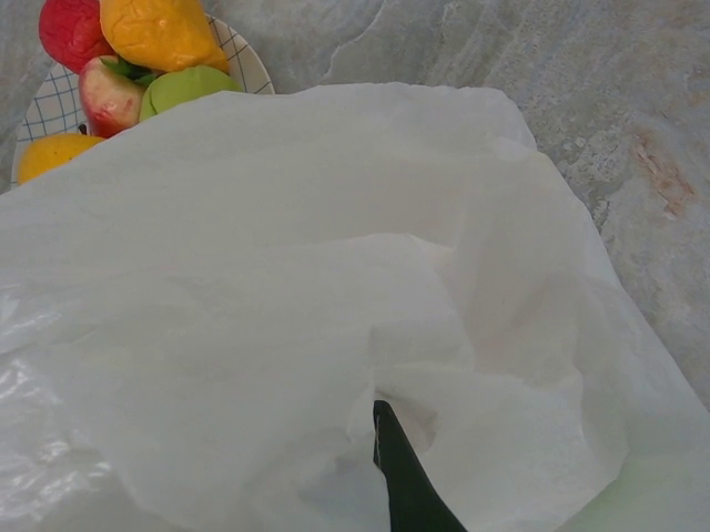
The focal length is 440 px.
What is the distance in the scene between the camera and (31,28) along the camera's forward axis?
1.313ft

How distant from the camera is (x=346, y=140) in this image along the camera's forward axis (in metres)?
0.202

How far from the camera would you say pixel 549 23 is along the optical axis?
275mm

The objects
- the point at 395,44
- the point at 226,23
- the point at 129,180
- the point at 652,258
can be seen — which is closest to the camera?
the point at 129,180

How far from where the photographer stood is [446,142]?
0.209m

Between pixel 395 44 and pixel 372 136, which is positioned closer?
pixel 372 136

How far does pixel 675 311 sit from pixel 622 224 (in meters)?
0.057

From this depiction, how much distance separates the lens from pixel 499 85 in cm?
28.0

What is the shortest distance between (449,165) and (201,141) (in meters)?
0.115

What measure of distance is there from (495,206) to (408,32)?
16.9 centimetres

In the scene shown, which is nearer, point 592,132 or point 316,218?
point 316,218

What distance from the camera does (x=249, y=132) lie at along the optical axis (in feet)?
0.651

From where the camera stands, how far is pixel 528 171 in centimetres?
20.4

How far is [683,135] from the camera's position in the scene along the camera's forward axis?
9.80 inches

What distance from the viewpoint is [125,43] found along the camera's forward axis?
0.948 feet

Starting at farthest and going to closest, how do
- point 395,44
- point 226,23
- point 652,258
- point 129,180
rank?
point 226,23
point 395,44
point 652,258
point 129,180

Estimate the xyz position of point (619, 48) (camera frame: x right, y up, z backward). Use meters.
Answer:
(0.159, 0.134, -0.263)

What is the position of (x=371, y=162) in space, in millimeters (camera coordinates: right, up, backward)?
(6, 49, -203)

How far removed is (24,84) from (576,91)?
18.32 inches

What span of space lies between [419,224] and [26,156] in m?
0.262

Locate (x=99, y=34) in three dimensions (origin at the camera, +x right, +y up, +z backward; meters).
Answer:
(-0.189, 0.168, -0.312)

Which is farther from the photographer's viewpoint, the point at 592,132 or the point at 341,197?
the point at 592,132

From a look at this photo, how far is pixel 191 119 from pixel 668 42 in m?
0.275
